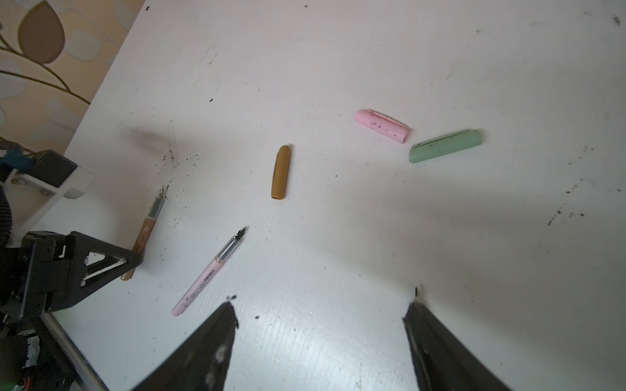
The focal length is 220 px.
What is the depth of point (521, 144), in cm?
18.2
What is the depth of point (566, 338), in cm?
14.5
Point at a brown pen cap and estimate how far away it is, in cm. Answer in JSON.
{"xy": [281, 167], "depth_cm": 24.6}
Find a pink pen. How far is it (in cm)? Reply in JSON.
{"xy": [218, 261], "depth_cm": 24.4}
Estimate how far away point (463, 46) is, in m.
0.221
